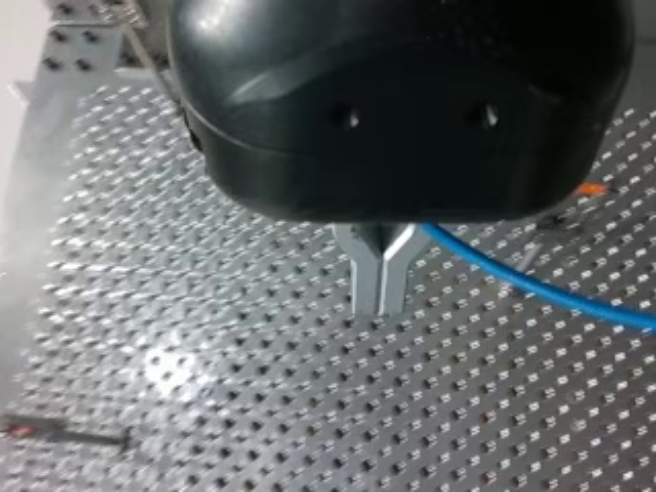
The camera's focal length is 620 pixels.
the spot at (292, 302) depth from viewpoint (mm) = 471
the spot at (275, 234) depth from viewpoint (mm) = 489
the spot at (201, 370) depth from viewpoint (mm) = 460
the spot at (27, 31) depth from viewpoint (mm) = 606
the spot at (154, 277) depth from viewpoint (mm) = 486
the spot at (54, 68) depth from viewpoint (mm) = 563
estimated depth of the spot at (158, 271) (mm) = 487
